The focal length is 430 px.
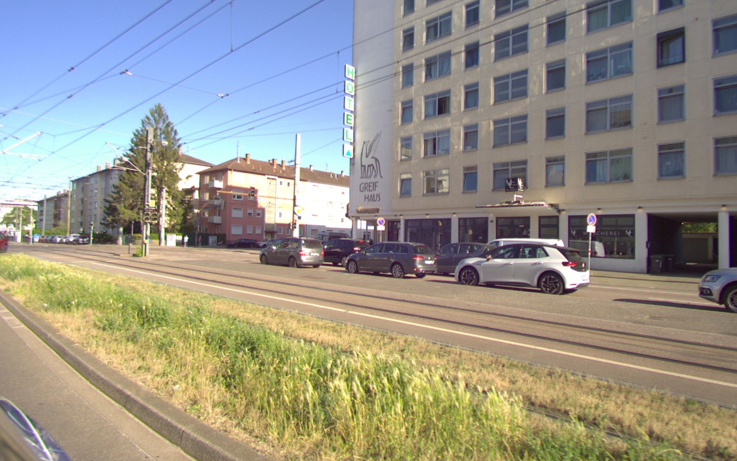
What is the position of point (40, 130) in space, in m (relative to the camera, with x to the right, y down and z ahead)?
(-18.36, -5.45, 24.06)

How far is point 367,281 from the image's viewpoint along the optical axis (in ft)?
44.4

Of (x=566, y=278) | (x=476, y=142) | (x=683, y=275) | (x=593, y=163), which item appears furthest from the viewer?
(x=476, y=142)

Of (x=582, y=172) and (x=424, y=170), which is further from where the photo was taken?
(x=424, y=170)

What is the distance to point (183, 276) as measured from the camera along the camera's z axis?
1385 centimetres

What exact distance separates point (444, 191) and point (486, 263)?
16.7 metres

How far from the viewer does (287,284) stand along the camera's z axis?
12.5 metres

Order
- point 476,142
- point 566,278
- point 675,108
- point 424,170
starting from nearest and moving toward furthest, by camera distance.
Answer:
point 566,278
point 675,108
point 476,142
point 424,170

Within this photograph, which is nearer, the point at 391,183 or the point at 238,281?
the point at 238,281

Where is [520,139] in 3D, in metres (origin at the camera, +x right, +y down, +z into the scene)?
(9.53, -5.56, 26.60)

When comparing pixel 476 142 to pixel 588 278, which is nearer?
pixel 588 278

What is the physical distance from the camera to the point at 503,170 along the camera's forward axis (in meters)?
28.1

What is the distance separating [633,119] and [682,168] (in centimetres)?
343

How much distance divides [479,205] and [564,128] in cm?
705

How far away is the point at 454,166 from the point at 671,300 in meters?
19.8

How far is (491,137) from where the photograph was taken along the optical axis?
91.7ft

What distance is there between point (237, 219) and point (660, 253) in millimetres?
59640

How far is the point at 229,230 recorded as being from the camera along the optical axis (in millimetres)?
68041

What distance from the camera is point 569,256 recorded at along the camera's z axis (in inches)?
495

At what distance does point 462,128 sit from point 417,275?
52.5ft

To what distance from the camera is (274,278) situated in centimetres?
1412

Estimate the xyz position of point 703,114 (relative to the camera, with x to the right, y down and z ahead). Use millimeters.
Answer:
(16095, -5419, 20211)

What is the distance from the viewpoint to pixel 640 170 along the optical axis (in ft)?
72.1
